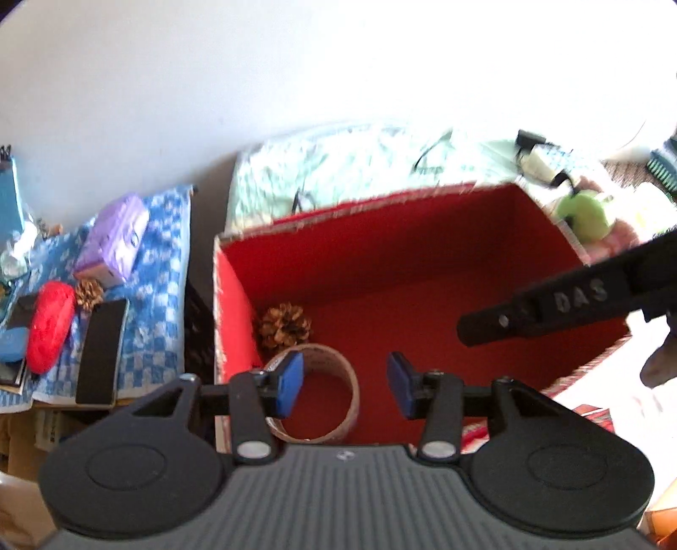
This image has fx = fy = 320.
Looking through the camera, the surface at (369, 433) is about 266 mm away.
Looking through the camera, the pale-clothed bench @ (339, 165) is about 529 mm away.
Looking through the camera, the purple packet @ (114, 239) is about 389 mm away.
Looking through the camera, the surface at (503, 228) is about 323 mm away.
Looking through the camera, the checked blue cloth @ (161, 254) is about 441 mm away.
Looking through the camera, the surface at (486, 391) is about 90 mm away.
